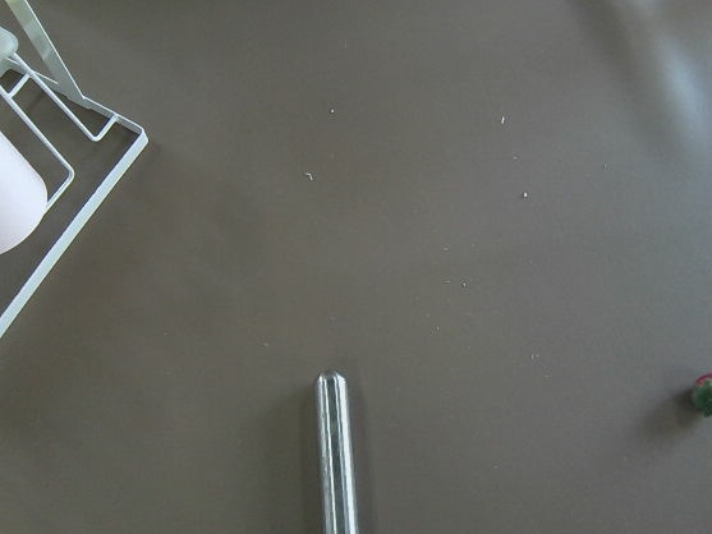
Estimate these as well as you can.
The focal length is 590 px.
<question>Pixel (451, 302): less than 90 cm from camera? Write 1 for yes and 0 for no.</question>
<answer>1</answer>
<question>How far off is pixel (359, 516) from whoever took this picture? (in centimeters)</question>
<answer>40.0 cm from the camera.</answer>
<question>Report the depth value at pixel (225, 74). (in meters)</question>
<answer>That's 0.495 m.</answer>
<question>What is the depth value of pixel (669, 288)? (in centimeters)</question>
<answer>It's 47.6 cm away.</answer>
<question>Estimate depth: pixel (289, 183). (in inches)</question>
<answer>It's about 18.5 in away.</answer>
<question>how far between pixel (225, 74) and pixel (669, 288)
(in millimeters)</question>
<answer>~403 mm</answer>
